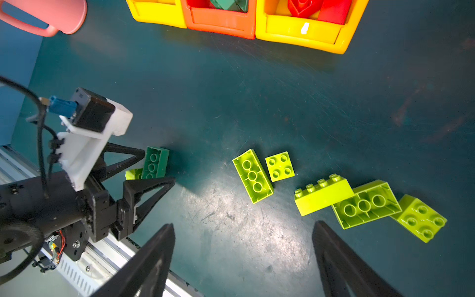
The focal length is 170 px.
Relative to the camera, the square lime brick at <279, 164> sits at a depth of 23.0 centimetres.
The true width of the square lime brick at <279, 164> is 3.2 centimetres.
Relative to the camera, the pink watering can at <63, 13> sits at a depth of 36.3 centimetres.
